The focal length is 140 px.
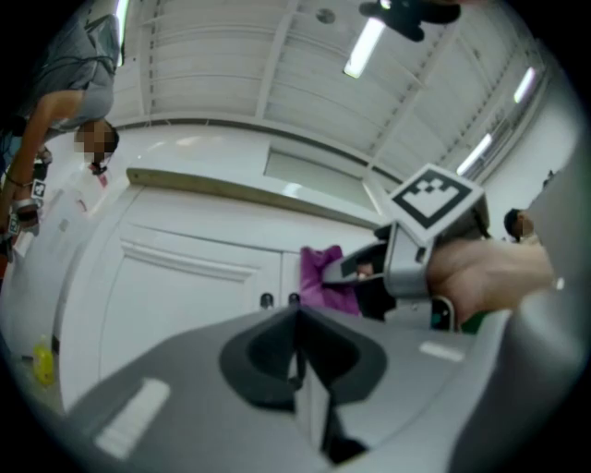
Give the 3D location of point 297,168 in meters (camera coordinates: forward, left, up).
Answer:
(1.743, -0.005, 0.915)

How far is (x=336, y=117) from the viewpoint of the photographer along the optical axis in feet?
5.544

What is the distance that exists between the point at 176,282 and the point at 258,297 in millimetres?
111

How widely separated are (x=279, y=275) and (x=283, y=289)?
0.021 metres

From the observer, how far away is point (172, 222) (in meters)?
0.177

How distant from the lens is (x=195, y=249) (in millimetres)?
172

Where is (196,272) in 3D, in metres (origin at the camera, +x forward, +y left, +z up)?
(0.160, 0.136, -0.047)

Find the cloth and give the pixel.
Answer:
(319,276)

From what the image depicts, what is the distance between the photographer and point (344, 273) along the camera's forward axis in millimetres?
146

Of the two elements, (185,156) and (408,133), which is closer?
(185,156)

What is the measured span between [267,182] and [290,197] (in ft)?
0.176

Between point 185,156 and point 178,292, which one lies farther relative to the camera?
point 185,156

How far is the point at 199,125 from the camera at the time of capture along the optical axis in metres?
1.436

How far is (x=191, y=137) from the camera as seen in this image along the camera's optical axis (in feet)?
4.000

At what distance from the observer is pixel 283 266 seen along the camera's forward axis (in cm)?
20.6

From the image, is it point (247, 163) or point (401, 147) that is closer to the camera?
point (247, 163)

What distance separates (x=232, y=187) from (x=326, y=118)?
91.65 inches

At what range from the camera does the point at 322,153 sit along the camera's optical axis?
1.950 meters
